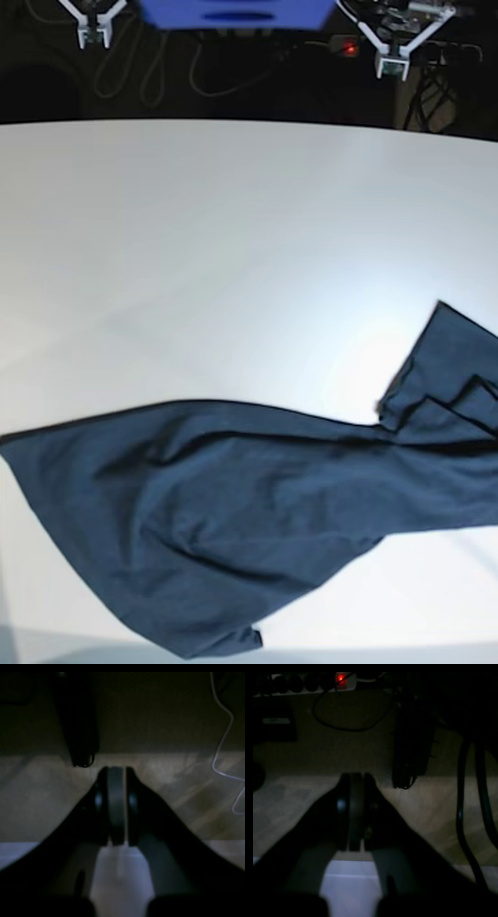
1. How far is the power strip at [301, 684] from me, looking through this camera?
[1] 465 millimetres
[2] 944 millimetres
1
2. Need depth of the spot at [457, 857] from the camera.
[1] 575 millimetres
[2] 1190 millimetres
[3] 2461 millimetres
2
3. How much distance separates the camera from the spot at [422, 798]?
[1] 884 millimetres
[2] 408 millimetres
1
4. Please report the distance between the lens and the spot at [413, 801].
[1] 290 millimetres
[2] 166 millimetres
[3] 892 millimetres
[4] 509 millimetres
3
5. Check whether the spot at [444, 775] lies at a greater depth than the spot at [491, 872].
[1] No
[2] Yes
1
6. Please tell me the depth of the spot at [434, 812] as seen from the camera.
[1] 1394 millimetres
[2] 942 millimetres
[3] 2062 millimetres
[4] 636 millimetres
2
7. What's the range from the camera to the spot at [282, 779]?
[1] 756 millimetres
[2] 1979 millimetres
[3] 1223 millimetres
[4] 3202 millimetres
1
